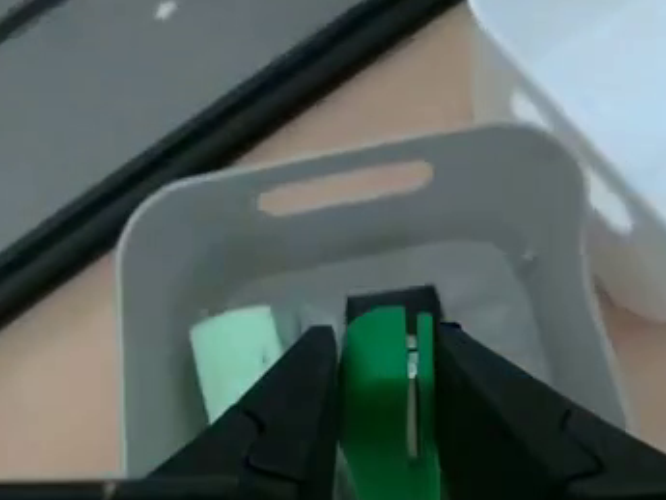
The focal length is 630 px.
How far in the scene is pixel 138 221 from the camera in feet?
0.60

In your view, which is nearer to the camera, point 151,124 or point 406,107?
point 406,107

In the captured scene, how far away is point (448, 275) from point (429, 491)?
15.4 centimetres

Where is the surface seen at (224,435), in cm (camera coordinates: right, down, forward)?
(-1.2, 2.0, 6.7)

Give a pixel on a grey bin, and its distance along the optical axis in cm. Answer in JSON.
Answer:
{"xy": [336, 213], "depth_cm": 22.1}

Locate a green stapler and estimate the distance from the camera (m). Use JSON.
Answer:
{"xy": [379, 396], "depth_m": 0.094}

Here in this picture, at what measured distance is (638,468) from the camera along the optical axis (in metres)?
0.06

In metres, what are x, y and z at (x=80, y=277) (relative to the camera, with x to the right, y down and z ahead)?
(-0.109, 0.012, 0.268)

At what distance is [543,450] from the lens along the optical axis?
0.07 metres

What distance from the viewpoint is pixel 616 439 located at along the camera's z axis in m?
0.07

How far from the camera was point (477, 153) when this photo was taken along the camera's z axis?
19.2cm

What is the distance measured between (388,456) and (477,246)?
0.16m

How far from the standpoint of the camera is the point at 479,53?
20.9cm

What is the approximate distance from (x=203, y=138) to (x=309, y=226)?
2.80 inches

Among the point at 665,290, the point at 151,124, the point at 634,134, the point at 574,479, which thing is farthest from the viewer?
the point at 151,124

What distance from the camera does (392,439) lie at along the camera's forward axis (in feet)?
0.32

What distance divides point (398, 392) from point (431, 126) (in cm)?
19.4

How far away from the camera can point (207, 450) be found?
64 millimetres

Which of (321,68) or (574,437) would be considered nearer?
(574,437)
